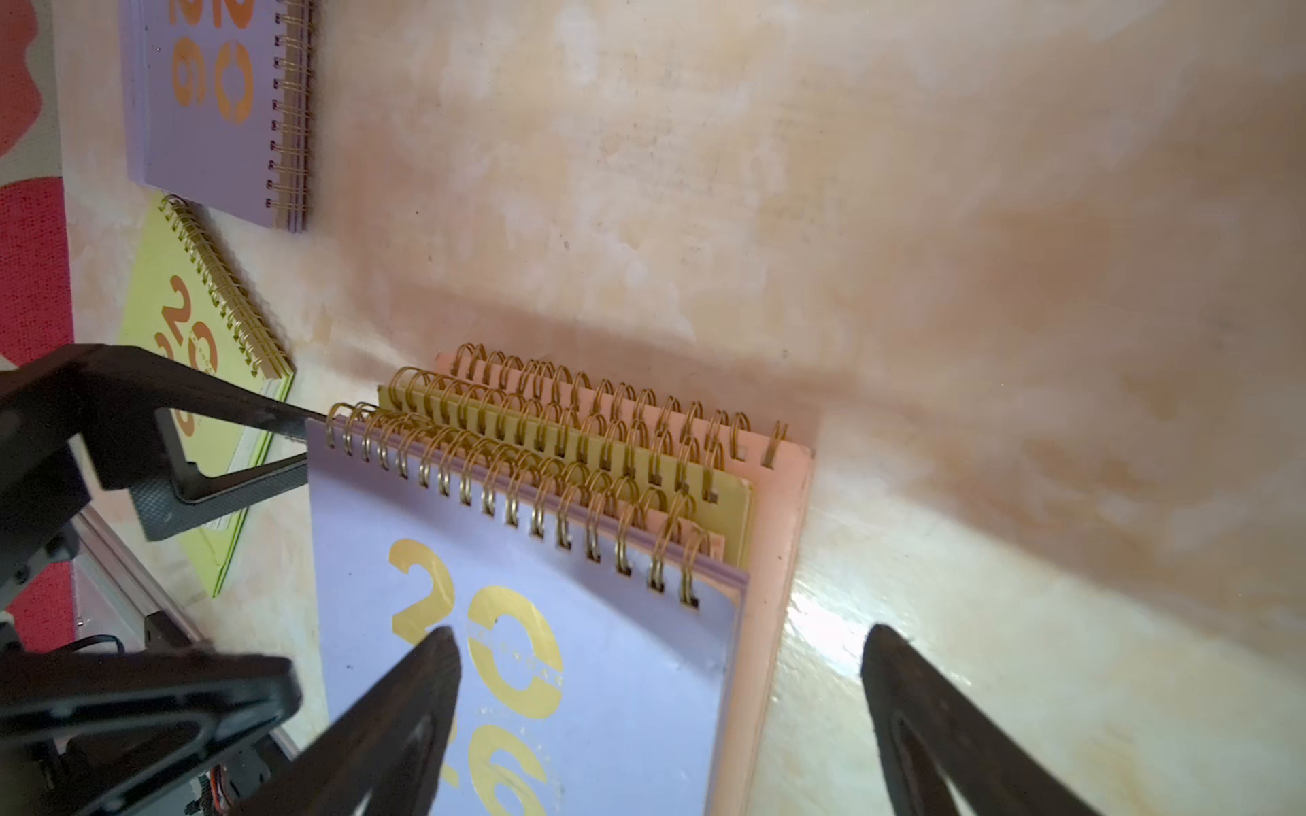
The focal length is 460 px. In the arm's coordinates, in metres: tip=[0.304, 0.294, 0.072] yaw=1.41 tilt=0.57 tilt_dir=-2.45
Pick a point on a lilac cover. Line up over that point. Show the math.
Lilac cover: at (623, 749)
Going straight down, the gripper lands at: (677, 630)
Offset right in the picture ≈ -0.016 m
Offset up in the picture ≈ -0.037 m
Picture right, in the arm's axes = (cos(yaw), sin(yaw)) = (cos(1.41), sin(1.41)) = (0.160, 0.987)
Picture up, in the arm's axes = (-sin(yaw), cos(yaw)) = (-0.987, 0.160)
Move = offset right × picture right + offset up × picture up = -0.016 × (0.160, 0.987) + (-0.037) × (-0.987, 0.160) = (0.034, -0.022) m
Goal = tip + move = (0.304, 0.294) + (0.034, -0.022) = (0.338, 0.272) m
Distance to move = √(0.034² + (-0.022)²) = 0.040 m
Lined up already (within 0.02 m)? 0.040 ≥ 0.02, so no
